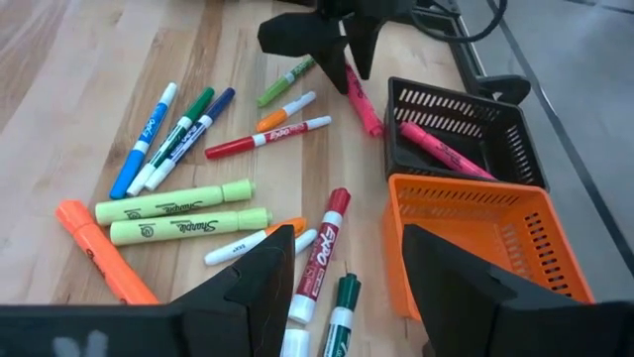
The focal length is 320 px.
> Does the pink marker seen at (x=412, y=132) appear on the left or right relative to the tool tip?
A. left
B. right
B.
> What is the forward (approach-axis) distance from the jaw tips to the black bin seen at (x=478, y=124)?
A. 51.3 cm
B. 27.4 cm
B.
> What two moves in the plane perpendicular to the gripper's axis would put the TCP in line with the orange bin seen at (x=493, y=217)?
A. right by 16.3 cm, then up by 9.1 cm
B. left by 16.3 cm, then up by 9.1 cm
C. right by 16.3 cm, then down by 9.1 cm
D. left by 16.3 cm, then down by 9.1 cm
C.
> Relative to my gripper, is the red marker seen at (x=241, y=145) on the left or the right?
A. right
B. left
B.
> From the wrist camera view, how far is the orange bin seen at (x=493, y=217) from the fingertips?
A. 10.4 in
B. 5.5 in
A.
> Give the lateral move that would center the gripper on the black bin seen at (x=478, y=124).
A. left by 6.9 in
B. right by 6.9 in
B.
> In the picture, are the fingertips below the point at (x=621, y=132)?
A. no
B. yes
B.
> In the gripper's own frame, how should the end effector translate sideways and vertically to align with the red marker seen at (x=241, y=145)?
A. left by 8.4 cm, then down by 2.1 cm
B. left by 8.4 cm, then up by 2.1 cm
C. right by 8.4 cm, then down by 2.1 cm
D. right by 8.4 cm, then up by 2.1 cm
A.
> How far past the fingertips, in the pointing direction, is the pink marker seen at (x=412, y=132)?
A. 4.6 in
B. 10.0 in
B.
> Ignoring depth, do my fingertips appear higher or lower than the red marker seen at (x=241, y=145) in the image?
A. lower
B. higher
A.
